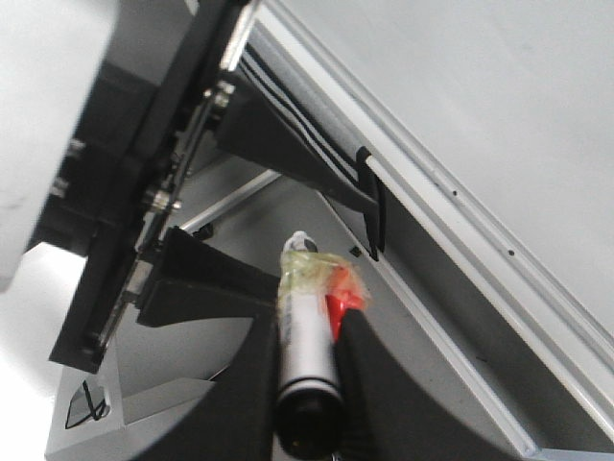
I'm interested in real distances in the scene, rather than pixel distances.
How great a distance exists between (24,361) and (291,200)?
0.933 metres

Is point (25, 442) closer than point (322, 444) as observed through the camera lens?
No

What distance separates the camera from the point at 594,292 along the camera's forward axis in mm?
223

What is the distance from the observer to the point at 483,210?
10.80 inches

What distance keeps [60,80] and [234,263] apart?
0.110 m

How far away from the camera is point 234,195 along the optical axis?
1.278 metres

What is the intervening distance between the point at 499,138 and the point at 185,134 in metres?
0.141

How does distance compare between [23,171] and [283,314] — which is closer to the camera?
[23,171]

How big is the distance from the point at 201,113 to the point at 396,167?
0.713ft

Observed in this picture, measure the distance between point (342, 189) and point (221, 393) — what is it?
119 mm

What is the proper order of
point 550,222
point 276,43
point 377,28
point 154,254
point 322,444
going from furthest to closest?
point 276,43, point 377,28, point 550,222, point 154,254, point 322,444

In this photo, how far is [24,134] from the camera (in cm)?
8.4

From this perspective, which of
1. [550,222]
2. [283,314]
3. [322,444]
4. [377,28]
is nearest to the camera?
[322,444]

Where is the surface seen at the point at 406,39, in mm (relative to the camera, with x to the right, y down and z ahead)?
(48, -91, 239)

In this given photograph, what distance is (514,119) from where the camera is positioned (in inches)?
7.81

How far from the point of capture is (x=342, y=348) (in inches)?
3.80

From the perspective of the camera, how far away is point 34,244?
16.0 centimetres

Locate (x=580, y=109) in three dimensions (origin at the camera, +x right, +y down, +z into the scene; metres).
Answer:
(0.093, -0.038, 0.163)

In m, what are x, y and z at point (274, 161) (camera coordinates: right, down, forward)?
(-0.013, -0.022, 0.175)

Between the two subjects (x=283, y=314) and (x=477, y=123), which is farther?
(x=477, y=123)

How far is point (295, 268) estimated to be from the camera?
13.4 centimetres

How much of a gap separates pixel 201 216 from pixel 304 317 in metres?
1.194

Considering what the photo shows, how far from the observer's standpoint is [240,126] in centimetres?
16.3
